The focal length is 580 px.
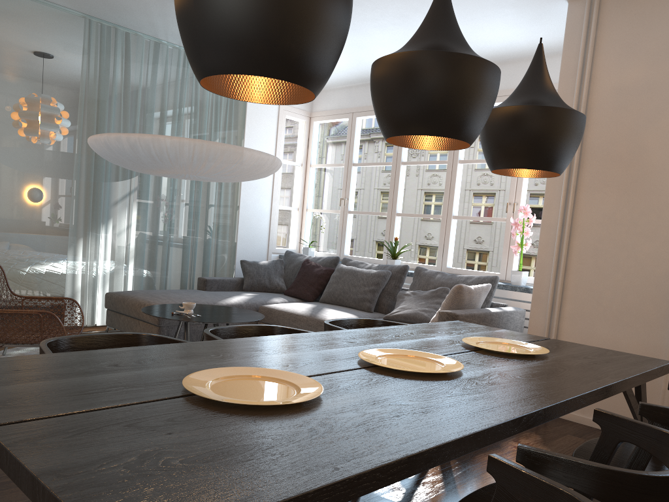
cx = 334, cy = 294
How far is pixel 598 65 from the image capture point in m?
3.73

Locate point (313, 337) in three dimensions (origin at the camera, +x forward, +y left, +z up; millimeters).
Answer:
(2303, 82, -172)

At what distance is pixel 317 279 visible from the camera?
18.8ft

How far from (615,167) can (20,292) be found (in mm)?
4667

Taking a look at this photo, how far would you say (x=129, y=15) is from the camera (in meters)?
4.90

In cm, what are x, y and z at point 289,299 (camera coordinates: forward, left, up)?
(566, 44, -5)

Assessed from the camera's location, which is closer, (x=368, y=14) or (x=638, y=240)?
(x=638, y=240)

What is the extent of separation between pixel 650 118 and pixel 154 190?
4242 mm

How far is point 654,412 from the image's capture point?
1.73 metres

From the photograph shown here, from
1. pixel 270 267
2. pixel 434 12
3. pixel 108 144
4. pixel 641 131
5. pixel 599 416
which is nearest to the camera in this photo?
pixel 599 416

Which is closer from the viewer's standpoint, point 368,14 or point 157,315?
point 157,315

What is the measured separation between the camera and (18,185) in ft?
15.6

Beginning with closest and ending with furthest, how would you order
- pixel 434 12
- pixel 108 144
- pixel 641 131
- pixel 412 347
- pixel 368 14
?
pixel 434 12, pixel 412 347, pixel 641 131, pixel 108 144, pixel 368 14

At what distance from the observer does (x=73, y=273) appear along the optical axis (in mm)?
5177

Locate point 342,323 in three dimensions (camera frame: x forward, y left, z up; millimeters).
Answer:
(2949, -42, -147)

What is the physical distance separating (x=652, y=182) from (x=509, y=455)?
6.19 ft

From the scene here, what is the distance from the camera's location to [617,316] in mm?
3667

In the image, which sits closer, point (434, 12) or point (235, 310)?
point (434, 12)

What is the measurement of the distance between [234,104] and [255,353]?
16.0 ft

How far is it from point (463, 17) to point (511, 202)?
162 centimetres

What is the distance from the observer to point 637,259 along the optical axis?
11.8 ft

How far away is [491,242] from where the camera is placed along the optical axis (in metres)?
61.4

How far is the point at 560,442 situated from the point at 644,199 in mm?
1575
